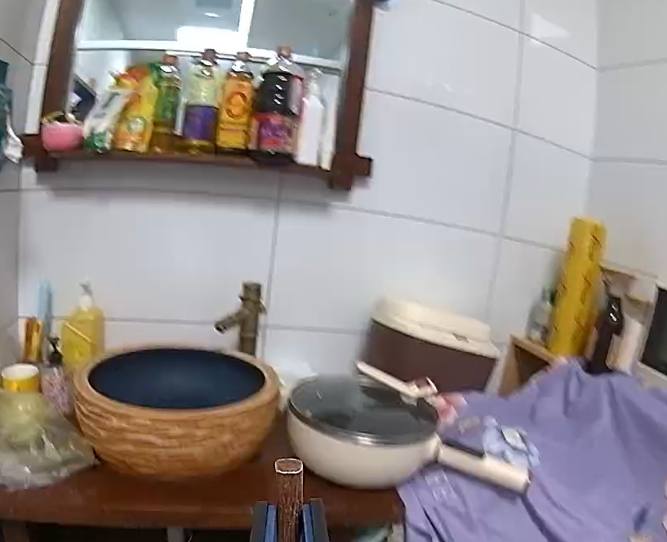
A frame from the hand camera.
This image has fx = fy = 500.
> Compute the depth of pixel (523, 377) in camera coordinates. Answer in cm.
Somewhere near 131.6 cm.
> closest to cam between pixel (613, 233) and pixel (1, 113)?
Pixel (1, 113), by the look of it.
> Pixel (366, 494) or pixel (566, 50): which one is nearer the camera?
Pretty sure it's pixel (366, 494).
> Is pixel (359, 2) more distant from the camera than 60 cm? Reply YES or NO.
YES
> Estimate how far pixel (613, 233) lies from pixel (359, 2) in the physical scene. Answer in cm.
About 88.4 cm, straight-line.
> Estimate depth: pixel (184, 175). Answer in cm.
About 107.3 cm from the camera.
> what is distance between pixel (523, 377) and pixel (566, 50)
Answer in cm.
98.1 cm
